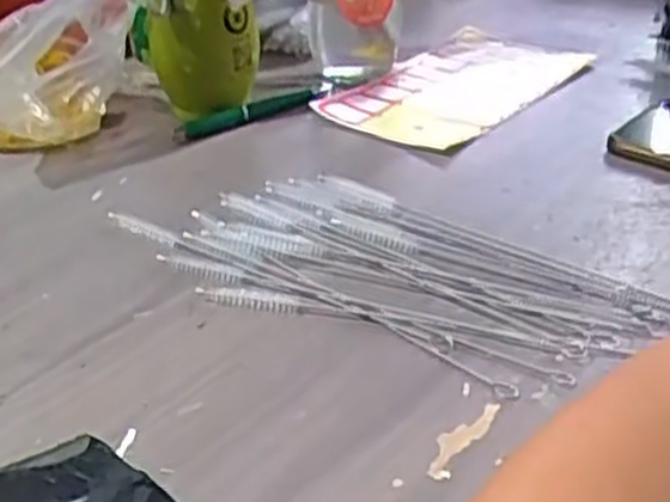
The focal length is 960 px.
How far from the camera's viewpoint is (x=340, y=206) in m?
0.571

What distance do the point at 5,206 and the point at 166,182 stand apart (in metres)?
0.104

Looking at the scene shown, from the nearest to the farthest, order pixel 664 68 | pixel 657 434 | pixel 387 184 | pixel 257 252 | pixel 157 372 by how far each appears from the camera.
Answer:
pixel 657 434 < pixel 157 372 < pixel 257 252 < pixel 387 184 < pixel 664 68

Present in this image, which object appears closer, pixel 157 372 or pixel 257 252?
pixel 157 372

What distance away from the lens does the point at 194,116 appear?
69.0 cm

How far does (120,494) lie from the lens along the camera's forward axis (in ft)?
1.268

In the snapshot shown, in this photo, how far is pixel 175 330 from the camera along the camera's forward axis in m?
0.485

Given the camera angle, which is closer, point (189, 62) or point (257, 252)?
point (257, 252)

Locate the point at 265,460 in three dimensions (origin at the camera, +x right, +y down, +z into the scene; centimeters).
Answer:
(-3.0, 9.1, 40.8)

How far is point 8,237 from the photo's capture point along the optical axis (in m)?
0.562

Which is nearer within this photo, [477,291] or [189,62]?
[477,291]

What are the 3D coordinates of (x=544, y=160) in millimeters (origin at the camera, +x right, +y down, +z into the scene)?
(130, -56, 615)

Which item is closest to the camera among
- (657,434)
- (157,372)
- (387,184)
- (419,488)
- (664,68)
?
(657,434)

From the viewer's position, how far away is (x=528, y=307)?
1.599 feet

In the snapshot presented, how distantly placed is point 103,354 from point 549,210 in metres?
0.268

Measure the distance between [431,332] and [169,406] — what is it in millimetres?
133

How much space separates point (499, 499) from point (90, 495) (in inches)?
7.10

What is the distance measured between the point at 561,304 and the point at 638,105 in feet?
0.843

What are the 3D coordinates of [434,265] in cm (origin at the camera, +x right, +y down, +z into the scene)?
(5.3, 0.8, 52.0)

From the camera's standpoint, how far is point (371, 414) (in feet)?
1.412

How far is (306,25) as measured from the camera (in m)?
0.746

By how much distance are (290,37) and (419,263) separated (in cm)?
31.9

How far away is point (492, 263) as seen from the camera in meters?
0.523
